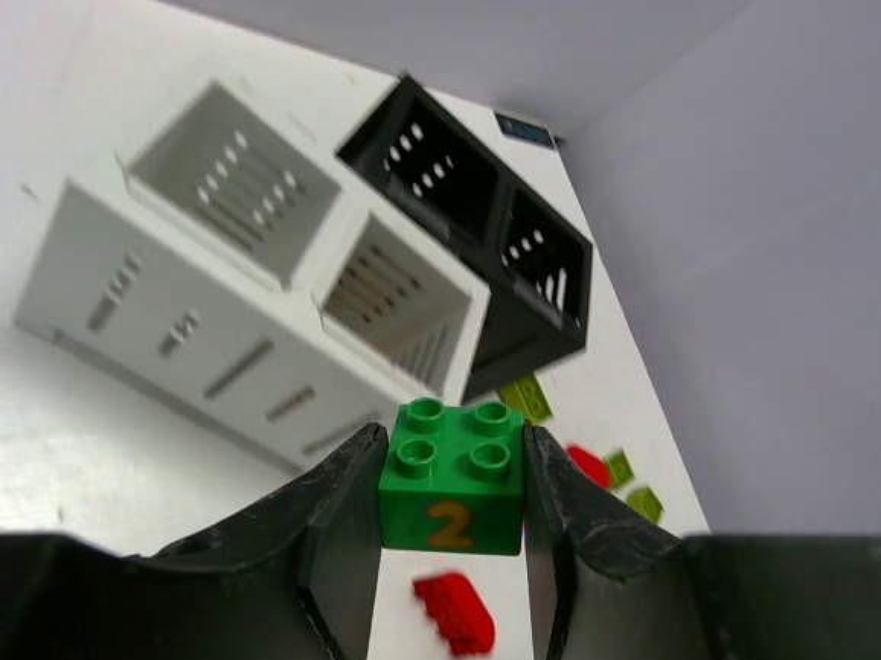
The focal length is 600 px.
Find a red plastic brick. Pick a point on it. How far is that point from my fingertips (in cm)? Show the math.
Where the fingertips would meet: pixel (454, 439), depth ≈ 14.9 cm
Red plastic brick: pixel (462, 618), depth ≈ 38.6 cm
Forward = object depth - fingertip depth = 38.6 - 14.9 = 23.7 cm
Right of the fingertips ≈ -0.4 cm
Down from the fingertips ≈ 14.3 cm
Distance = sqrt(forward^2 + right^2 + down^2) = sqrt(23.7^2 + (-0.4)^2 + 14.3^2) = 27.7 cm
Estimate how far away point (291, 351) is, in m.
0.269
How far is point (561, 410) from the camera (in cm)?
58.6
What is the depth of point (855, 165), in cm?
61.5
